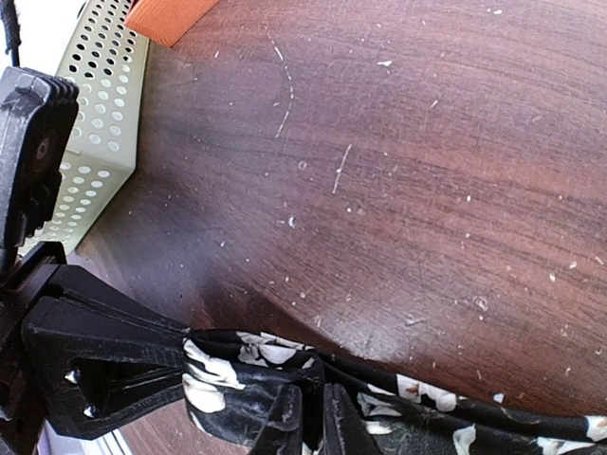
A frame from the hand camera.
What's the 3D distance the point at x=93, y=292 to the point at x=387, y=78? Approx. 5.5 inches
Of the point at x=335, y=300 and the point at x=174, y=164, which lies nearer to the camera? The point at x=335, y=300
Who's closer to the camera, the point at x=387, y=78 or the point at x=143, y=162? The point at x=387, y=78
